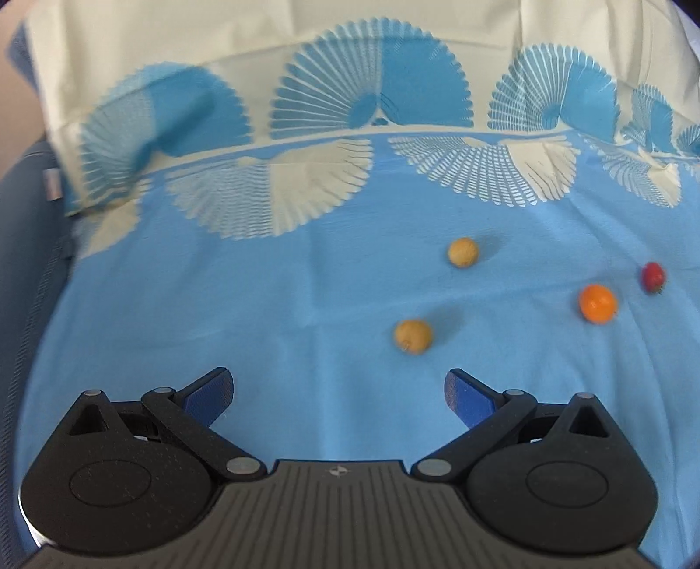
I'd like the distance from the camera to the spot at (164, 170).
~36.4 centimeters

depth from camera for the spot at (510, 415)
~7.9 centimeters

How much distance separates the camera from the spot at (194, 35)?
~26.7 centimeters

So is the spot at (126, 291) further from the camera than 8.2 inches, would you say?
yes

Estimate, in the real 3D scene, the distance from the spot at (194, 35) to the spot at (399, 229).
~34.1 centimeters

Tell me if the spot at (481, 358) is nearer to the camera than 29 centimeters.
yes

